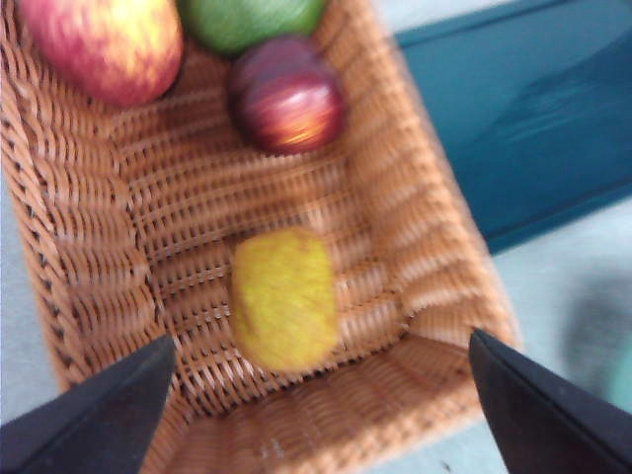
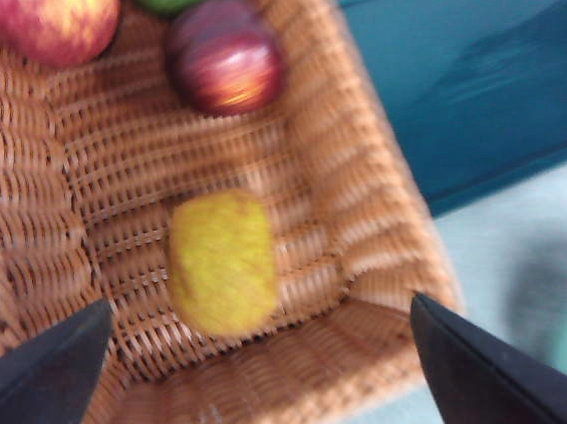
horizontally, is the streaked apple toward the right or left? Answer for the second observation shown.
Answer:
left
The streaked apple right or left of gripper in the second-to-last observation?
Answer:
left
